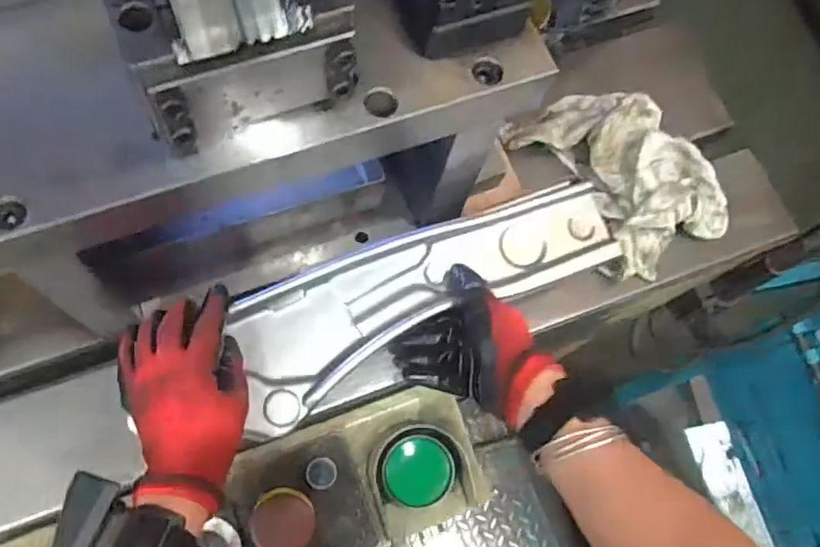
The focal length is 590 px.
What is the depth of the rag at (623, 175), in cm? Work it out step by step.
Endpoints: (572, 95), (700, 240)
Physical size ≈ 20.1 cm
Size in the image = √((700 - 572)² + (240 - 95)²) = 193 px
Distance = focal length · physical size / size in the image = 590 · 20.1 / 193 = 61.4 cm
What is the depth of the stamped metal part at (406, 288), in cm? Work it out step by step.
Endpoints: (247, 375), (599, 199)
Physical size ≈ 34.1 cm
Size in the image = √((599 - 247)² + (375 - 199)²) = 394 px
Distance = focal length · physical size / size in the image = 590 · 34.1 / 394 = 51.1 cm
